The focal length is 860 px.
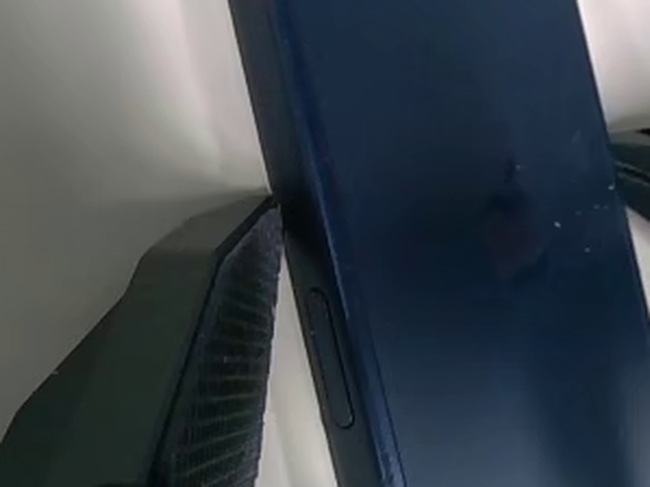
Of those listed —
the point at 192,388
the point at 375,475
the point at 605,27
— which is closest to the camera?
the point at 192,388

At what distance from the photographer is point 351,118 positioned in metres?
0.104

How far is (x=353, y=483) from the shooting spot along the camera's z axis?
104 mm

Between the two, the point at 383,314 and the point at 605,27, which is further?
the point at 605,27

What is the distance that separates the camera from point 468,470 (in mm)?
109

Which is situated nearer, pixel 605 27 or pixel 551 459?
pixel 551 459

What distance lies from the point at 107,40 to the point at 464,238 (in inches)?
2.02

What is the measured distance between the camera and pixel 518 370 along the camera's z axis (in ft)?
0.385

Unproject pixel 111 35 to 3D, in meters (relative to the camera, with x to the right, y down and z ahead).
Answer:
(-0.023, -0.023, 0.095)

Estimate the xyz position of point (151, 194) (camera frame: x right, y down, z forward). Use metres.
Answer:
(-0.019, -0.006, 0.095)

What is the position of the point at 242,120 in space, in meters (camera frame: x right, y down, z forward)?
(-0.010, -0.015, 0.105)

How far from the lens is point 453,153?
114mm

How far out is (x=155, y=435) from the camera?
0.215 feet

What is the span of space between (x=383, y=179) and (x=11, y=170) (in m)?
0.043

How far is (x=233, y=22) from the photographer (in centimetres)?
10.4

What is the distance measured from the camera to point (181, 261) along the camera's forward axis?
0.086 metres

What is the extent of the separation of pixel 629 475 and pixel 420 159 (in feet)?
0.216

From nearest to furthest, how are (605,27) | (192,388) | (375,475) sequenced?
(192,388) < (375,475) < (605,27)

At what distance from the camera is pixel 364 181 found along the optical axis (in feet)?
0.342

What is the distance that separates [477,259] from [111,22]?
0.181ft

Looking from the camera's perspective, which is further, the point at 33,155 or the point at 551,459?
the point at 551,459
